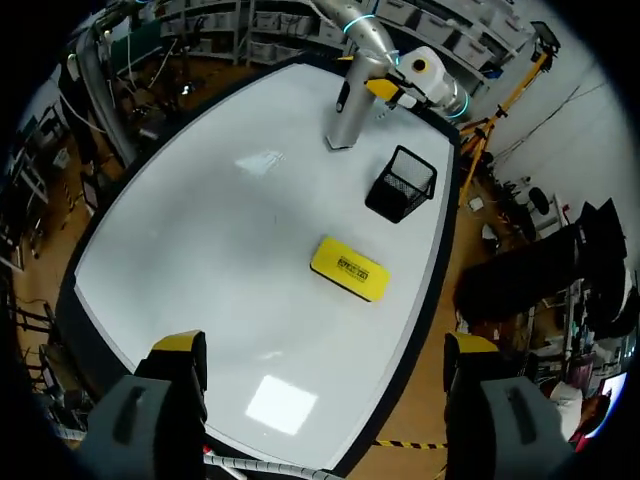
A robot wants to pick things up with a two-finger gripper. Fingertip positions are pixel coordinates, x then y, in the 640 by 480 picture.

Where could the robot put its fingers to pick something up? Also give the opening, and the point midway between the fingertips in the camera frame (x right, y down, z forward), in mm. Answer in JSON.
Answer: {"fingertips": [[380, 168], [426, 203]], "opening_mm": 90, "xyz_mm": [122, -91, 301]}

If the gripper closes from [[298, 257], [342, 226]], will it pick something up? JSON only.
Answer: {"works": false, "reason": "slips"}

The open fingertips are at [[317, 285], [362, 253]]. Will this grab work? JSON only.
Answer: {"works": true}

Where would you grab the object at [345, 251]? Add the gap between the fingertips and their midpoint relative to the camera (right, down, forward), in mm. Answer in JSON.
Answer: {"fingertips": [[348, 301], [372, 259]], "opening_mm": 75, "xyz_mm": [52, 51, 302]}

